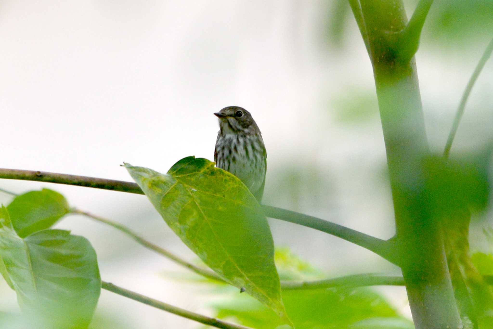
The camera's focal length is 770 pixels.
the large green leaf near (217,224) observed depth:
51.1 centimetres.
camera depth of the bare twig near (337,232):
53.1 centimetres.
